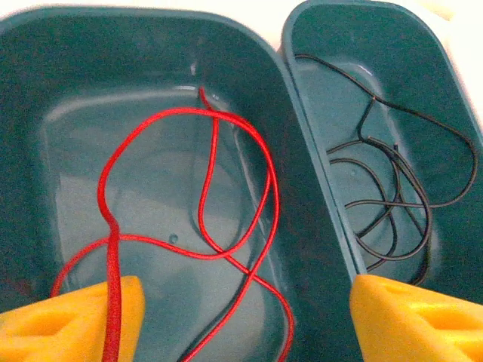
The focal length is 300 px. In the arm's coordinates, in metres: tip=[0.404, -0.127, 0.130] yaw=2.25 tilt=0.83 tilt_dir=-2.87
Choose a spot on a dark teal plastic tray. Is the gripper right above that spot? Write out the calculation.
Dark teal plastic tray: at (376, 41)
Spot straight below the gripper: (180, 282)
Offset right in the image ≈ 0.159 m
Offset up in the image ≈ 0.205 m
Image right, in the arm's axes = (cos(yaw), sin(yaw)) = (cos(2.25), sin(2.25)) = (-0.628, 0.778)
Image up, in the arm's axes = (-sin(yaw), cos(yaw)) = (-0.778, -0.628)
Move = offset right · image right + offset up · image up = 0.159 · (-0.628, 0.778) + 0.205 · (-0.778, -0.628) = (-0.259, -0.005) m
Target = tip + move = (0.404, -0.127) + (-0.259, -0.005) = (0.145, -0.132) m
Distance to move = √((-0.259)² + (-0.005)²) = 0.259 m
Lined up (within 0.02 m)? 0.259 ≥ 0.02, so no
